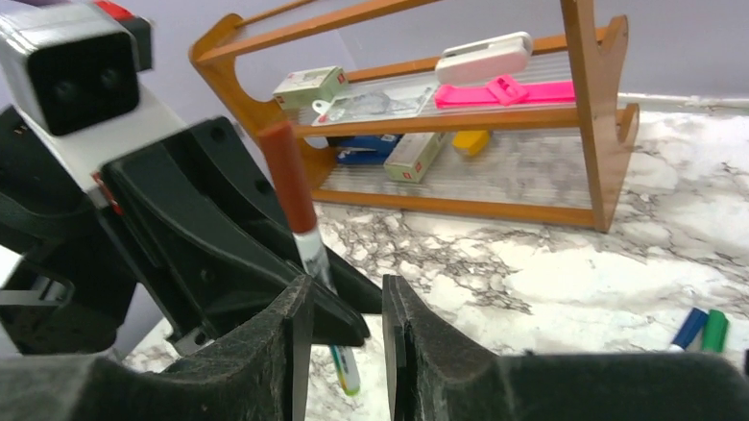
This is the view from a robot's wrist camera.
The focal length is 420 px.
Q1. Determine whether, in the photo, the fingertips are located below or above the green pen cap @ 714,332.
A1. above

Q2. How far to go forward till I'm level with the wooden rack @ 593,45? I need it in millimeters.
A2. 235mm

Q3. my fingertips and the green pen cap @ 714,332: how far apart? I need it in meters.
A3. 0.353m

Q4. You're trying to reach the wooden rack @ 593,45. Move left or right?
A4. right

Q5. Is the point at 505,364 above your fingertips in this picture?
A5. no

